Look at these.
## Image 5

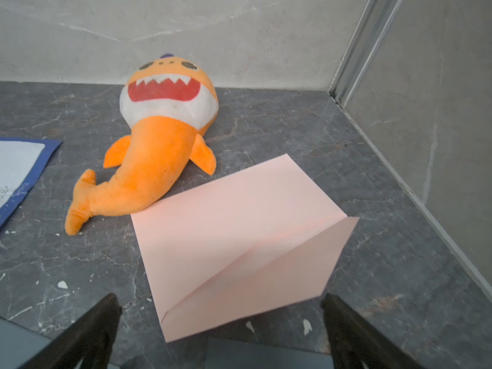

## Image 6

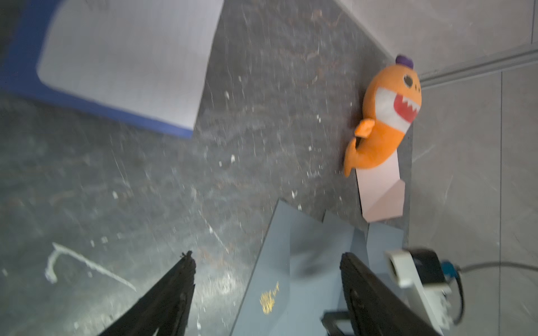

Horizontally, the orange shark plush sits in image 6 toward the right.
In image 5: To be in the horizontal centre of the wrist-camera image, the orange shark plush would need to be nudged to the right.
